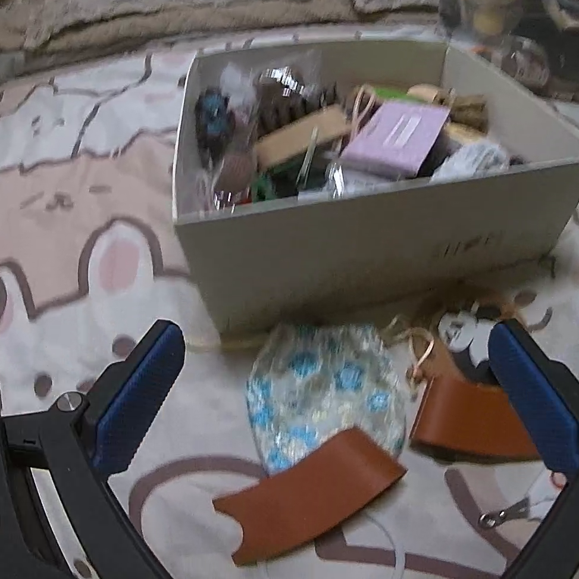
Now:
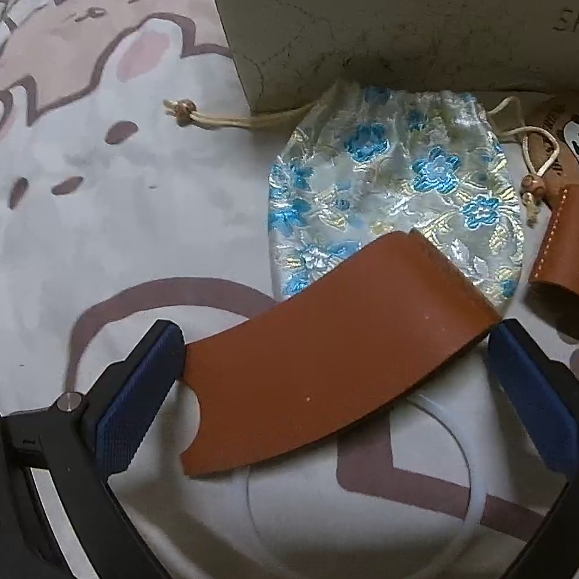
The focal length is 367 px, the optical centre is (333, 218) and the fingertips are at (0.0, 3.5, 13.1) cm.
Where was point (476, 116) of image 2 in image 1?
[372, 340]
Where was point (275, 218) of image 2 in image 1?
[254, 418]
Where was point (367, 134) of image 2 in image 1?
[303, 359]
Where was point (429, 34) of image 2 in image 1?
[338, 285]
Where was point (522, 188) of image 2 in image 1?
[406, 376]
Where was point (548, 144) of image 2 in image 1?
[425, 342]
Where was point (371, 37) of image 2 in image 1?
[299, 293]
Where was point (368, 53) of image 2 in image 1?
[298, 302]
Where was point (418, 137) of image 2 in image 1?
[335, 356]
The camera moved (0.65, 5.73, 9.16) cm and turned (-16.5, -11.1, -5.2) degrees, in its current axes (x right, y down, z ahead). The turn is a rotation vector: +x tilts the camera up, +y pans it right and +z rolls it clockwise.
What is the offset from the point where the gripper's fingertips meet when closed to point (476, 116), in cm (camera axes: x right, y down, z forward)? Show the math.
In image 1: (372, 340)
Lens distortion: too large to triangulate
Depth: about 13.6 cm
Right of the camera: about 5.8 cm
Down from the camera: about -4.1 cm
Offset = (right, down, depth) - fingertips = (5.8, -4.1, 13.6) - (0.0, 3.5, 13.1) = (5.8, -7.6, 0.5) cm
Is that point where the fingertips would close? no
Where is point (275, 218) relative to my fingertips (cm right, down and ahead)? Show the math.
In image 1: (254, 418)
Lens distortion: too large to triangulate
Depth: about 13.7 cm
Right of the camera = (x - centre x) * depth / focal length = (275 - 333) * 13.7 / 367 = -2.2 cm
Down from the camera = (y - centre y) * depth / focal length = (218 - 218) * 13.7 / 367 = 0.0 cm
Offset = (right, down, depth) - fingertips = (-2.2, 0.0, 13.7) - (0.0, 3.5, 13.1) = (-2.2, -3.5, 0.6) cm
Is that point where the fingertips would close? no
